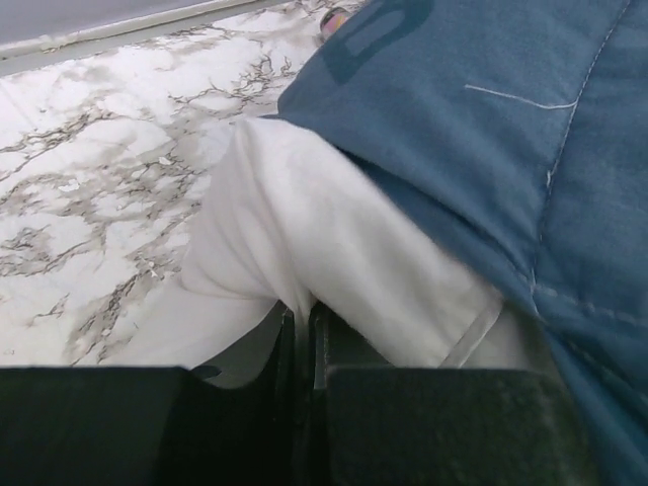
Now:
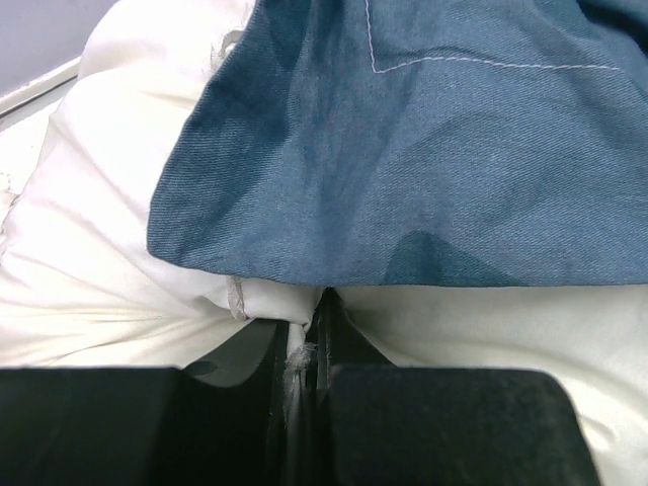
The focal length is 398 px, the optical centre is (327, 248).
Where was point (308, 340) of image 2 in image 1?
on the gripper
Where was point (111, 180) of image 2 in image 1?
out of view
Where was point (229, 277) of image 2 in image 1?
moved
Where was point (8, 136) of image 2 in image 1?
out of view
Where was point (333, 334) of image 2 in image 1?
on the gripper
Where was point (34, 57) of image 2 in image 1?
out of view
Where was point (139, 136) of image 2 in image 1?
out of view
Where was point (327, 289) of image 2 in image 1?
moved
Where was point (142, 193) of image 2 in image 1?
out of view
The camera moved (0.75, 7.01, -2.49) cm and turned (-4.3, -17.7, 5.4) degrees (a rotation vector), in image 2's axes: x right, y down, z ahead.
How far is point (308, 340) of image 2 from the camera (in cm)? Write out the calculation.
Match in image 1: it moves with the camera, so can't triangulate
Depth by eye ≈ 9.9 cm
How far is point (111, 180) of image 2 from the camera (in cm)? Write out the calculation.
Match in image 1: out of view, so can't triangulate
Depth by eye ≈ 14.0 cm
